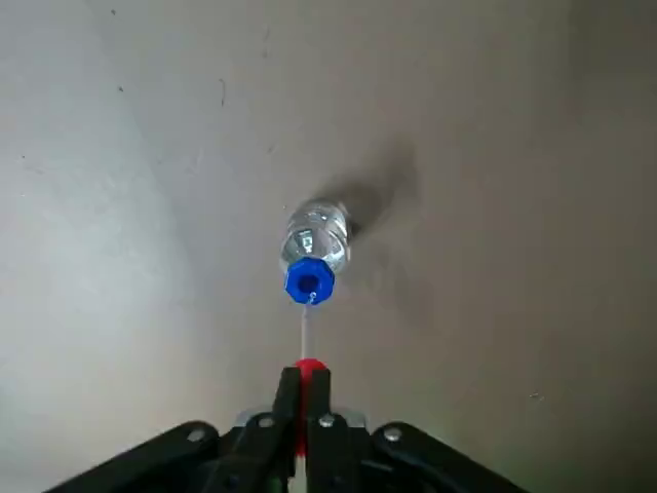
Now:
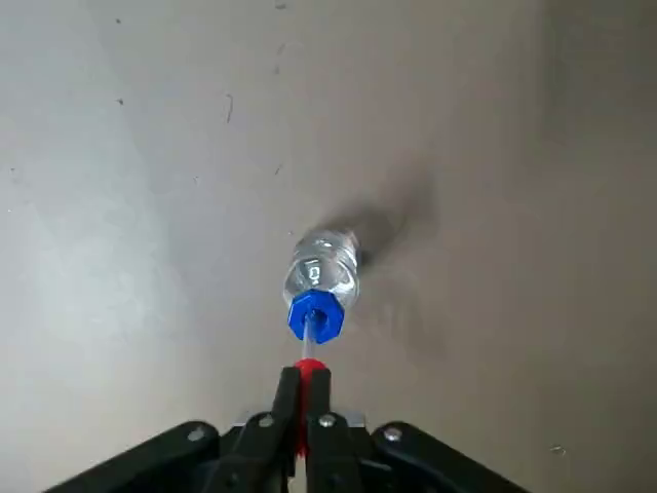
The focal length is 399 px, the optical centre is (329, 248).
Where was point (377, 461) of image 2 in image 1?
on the gripper
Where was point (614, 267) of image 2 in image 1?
[585, 230]
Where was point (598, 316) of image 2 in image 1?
[572, 275]
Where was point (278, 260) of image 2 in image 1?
[274, 233]
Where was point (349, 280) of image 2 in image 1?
[340, 249]
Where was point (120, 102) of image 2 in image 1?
[120, 89]
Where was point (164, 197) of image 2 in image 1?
[166, 178]
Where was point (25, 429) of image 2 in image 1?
[51, 395]
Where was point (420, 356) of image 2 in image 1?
[408, 317]
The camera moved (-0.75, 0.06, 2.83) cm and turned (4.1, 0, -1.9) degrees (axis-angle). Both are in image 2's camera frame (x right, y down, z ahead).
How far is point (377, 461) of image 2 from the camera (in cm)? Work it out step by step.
In image 1: it moves with the camera, so can't triangulate
Depth by eye ≈ 9.9 cm
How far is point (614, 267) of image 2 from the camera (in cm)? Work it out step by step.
In image 1: (585, 230)
Lens distortion: small
Corrected for the turn = (585, 230) rotated by (-4.1, 0, 1.9) degrees = (585, 267)
Shift in x = 585 − 614 = -29 px
Pixels from centre = 585 − 329 = 256 px
Depth = (focal length × move right − pixels from centre × move ahead) ÷ shift = (399 × (-0.75) − 256 × 2.83) ÷ (-29) = (-299.25 − 724.48) ÷ (-29) = -1023.73 ÷ (-29) = 35.3 cm
